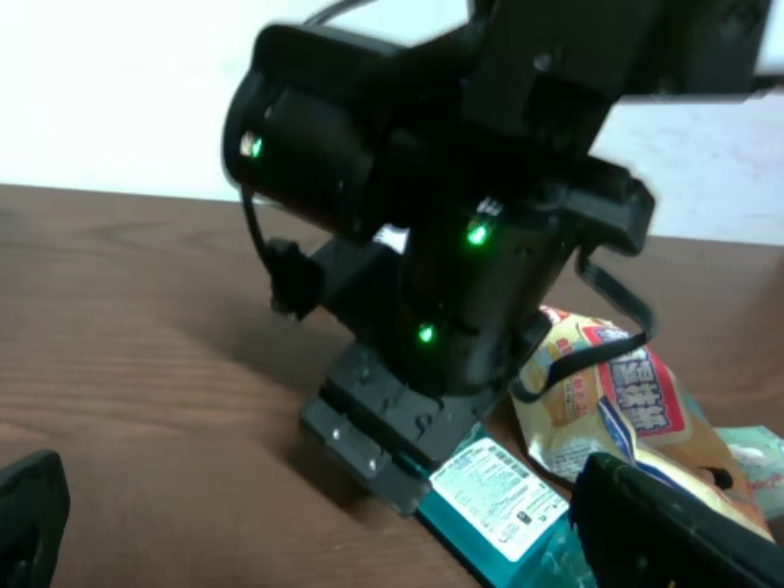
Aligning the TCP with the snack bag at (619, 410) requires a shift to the right.
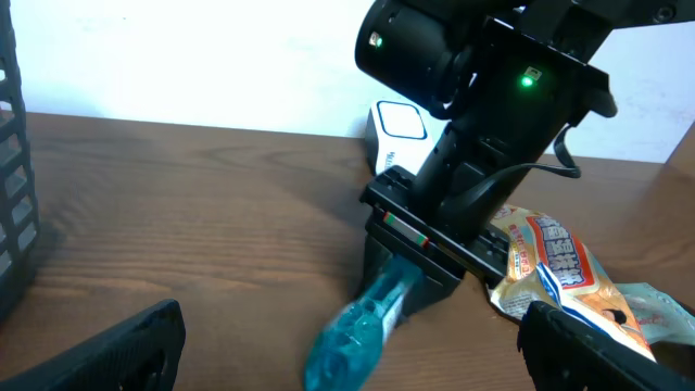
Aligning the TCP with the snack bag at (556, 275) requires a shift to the right.
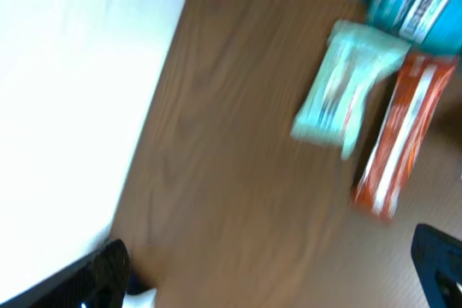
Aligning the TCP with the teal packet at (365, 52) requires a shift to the right.
